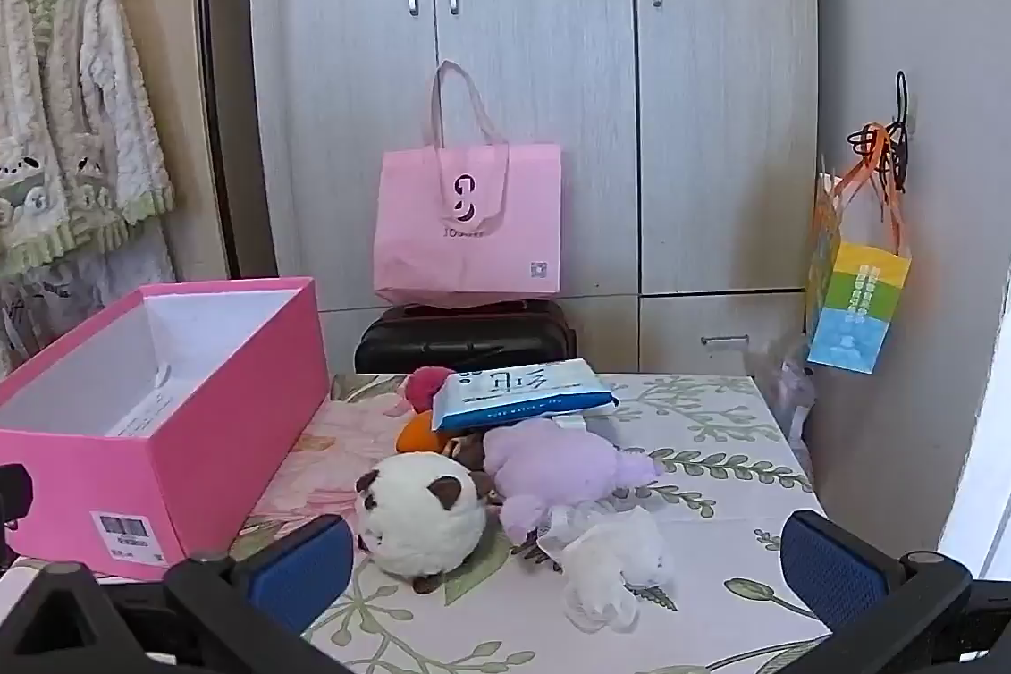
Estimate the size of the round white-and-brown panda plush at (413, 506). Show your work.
Real size ≈ 7.3 cm
Opposite edges: (378, 465), (462, 563)
Apparent size = sqrt((462 - 378)^2 + (563 - 465)^2) = 129 px
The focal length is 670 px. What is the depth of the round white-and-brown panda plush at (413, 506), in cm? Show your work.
Depth = focal length * real size / apparent size = 670 * 7.3 / 129 = 37.9 cm
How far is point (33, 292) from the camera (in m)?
1.24
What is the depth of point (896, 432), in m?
0.88
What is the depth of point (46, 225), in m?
0.88
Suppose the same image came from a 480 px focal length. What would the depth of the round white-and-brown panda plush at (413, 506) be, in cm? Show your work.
Depth = focal length * real size / apparent size = 480 * 7.3 / 129 = 27.2 cm
